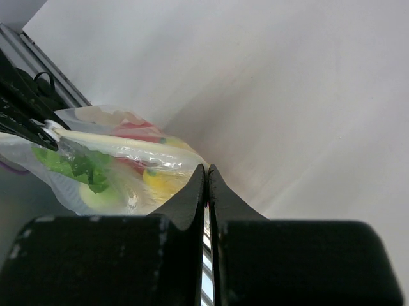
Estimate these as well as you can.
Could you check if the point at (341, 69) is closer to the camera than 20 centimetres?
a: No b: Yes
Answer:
a: No
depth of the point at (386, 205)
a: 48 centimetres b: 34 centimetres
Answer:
b: 34 centimetres
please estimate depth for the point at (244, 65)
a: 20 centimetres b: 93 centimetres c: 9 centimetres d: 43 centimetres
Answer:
d: 43 centimetres
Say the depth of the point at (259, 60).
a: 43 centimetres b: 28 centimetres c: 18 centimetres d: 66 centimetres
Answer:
a: 43 centimetres
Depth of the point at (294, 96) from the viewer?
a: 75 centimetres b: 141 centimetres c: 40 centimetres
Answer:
c: 40 centimetres
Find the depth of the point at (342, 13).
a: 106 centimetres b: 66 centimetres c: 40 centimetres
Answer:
c: 40 centimetres
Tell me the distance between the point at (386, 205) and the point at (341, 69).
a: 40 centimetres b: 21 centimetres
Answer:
b: 21 centimetres
